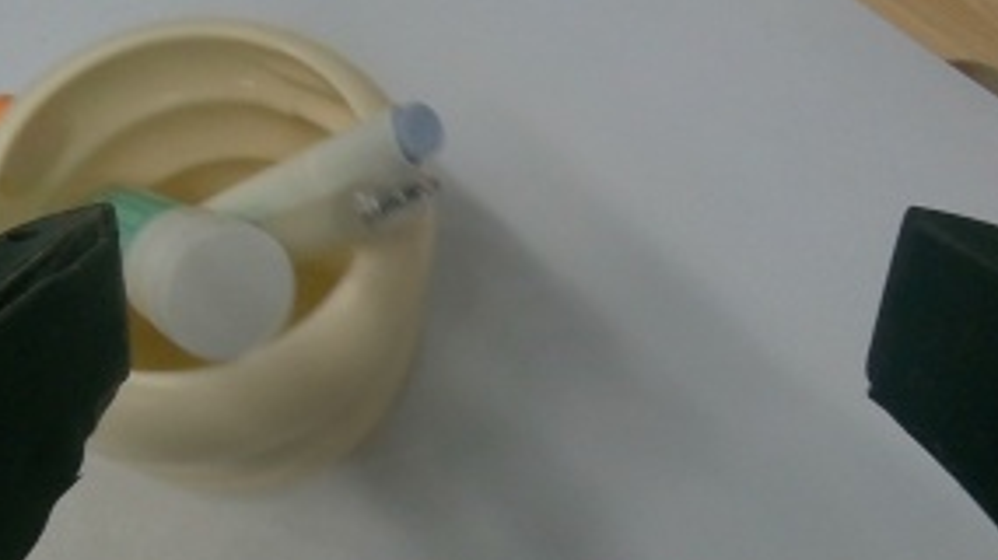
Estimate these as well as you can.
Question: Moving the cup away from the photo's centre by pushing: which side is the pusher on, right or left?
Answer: right

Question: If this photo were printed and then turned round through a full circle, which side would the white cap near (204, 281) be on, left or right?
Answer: left

